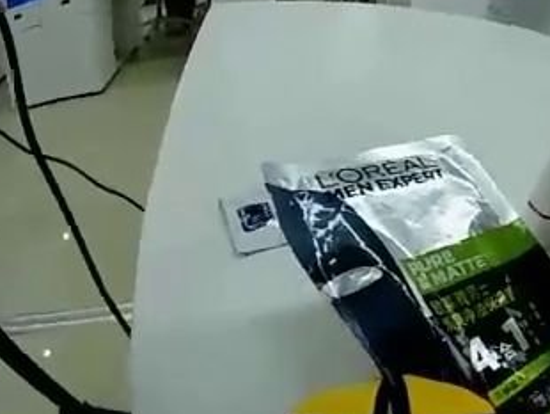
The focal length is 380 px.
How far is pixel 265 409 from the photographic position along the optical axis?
0.529 feet

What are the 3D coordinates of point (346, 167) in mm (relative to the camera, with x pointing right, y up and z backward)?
(31, 17, -162)

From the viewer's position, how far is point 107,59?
7.105ft

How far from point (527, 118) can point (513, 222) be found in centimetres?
35.1

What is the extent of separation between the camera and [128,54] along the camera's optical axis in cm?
258.1

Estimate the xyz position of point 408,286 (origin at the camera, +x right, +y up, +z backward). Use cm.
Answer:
(4.9, -3.0, -13.2)

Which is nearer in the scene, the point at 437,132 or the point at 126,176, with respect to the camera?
the point at 437,132

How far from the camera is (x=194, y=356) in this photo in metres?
0.184

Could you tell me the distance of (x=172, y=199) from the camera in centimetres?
27.8

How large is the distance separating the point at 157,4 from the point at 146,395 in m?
3.543

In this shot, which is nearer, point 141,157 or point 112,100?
point 141,157

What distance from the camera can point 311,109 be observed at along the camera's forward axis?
15.25 inches

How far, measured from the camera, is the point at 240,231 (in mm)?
251

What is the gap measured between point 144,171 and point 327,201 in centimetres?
149.6

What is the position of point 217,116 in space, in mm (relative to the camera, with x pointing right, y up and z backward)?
(-62, 91, -377)

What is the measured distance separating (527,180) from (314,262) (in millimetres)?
271

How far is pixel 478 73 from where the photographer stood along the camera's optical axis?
0.511 meters

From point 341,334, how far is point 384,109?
0.280 m

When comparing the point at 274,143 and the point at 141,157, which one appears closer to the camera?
the point at 274,143

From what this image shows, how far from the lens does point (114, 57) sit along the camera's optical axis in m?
2.295

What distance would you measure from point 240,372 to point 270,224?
0.106m

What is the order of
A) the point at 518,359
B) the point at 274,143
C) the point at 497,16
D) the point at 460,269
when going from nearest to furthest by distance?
1. the point at 518,359
2. the point at 460,269
3. the point at 274,143
4. the point at 497,16

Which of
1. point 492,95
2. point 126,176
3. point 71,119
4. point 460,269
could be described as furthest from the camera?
point 71,119
